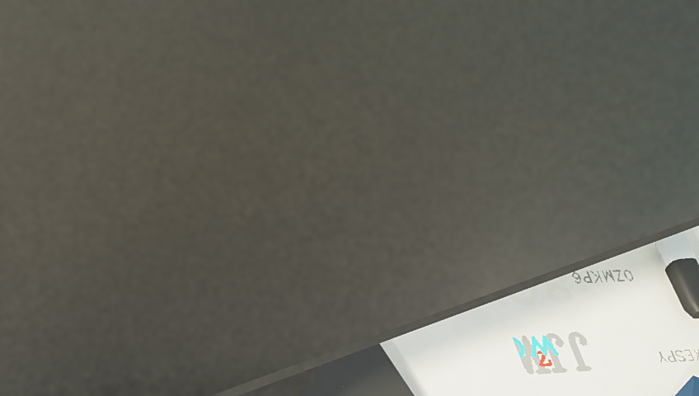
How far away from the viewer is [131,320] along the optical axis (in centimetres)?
76.4

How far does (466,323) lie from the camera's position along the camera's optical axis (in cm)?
108.8

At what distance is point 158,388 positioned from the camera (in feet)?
2.728

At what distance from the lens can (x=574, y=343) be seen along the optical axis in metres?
1.108

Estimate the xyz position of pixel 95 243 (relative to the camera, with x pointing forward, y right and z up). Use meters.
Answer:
(0.698, -0.081, -0.015)

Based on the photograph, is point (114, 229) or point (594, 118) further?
point (594, 118)

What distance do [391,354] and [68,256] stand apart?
38.4 centimetres

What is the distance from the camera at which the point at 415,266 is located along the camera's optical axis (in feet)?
2.884

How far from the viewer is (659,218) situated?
1.007 metres

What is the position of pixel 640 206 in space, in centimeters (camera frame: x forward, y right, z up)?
(97.8, 12.9, -0.4)

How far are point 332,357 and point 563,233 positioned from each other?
11.7 centimetres

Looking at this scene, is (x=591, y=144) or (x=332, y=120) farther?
(x=591, y=144)

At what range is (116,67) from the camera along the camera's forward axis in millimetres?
613

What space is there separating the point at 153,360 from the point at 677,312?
1.380 feet

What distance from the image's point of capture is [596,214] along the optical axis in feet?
3.124

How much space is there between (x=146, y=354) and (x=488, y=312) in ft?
1.094

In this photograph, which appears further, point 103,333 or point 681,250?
point 681,250
